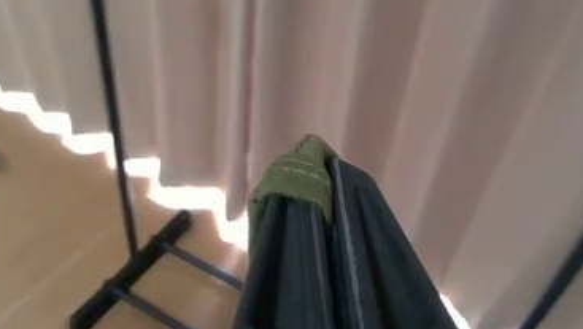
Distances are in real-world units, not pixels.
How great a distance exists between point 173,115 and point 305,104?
315mm

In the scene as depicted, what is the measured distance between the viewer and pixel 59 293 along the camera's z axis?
1064mm

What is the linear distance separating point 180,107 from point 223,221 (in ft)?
0.975

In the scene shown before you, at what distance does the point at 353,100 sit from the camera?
907mm

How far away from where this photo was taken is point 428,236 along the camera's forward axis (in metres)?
1.041

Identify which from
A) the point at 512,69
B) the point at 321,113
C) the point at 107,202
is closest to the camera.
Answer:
the point at 512,69

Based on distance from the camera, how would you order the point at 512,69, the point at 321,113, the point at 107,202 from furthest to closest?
1. the point at 107,202
2. the point at 321,113
3. the point at 512,69

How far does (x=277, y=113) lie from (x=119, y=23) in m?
0.386

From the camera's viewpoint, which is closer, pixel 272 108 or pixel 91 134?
pixel 272 108

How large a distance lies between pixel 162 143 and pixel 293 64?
16.73 inches

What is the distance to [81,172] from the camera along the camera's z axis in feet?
4.311

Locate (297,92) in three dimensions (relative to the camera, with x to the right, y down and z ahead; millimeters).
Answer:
(11, -130, 965)

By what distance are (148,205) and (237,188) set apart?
23.9 cm

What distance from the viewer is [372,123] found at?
3.042 feet

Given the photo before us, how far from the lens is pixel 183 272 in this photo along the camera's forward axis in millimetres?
1125

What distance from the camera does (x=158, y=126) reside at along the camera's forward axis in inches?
46.36

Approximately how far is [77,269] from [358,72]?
732 millimetres

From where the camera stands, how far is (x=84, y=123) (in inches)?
52.98

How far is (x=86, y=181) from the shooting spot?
129.3 cm

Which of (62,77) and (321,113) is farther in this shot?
(62,77)

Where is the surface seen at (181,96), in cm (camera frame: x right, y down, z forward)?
(-22.8, -14.0, 107.8)

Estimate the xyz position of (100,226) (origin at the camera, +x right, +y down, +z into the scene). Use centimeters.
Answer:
(-44.8, 14.7, 119.6)

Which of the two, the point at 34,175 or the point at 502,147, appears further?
the point at 34,175
